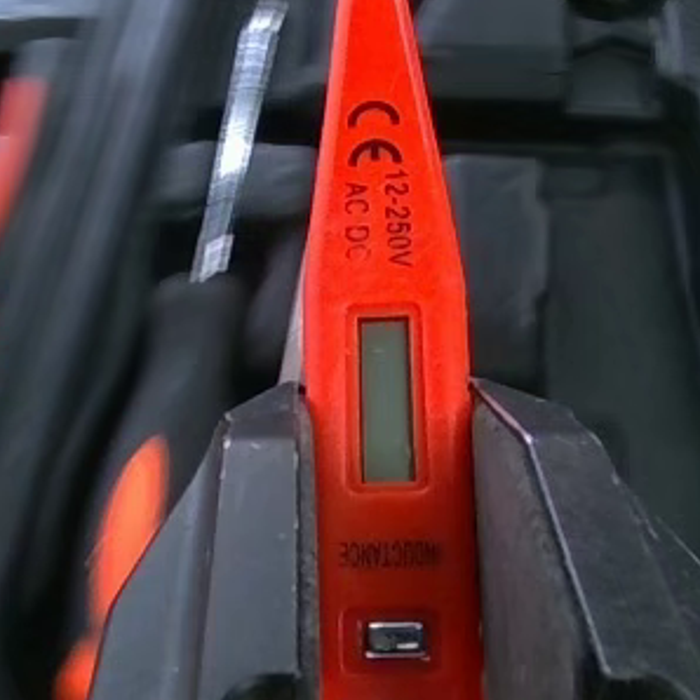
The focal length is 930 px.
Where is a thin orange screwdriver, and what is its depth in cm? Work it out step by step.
Location: (369, 388)
Opposite edges: (305, 343), (467, 338)
Size in the image = √((467 − 305)² + (343 − 338)²) = 162 px
Physical size ≈ 1.6 cm
Depth = focal length × physical size ÷ size in the image = 930 × 1.6 ÷ 162 = 9.2 cm
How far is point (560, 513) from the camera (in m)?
0.069
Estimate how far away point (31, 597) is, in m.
0.153
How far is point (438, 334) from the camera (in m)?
0.094
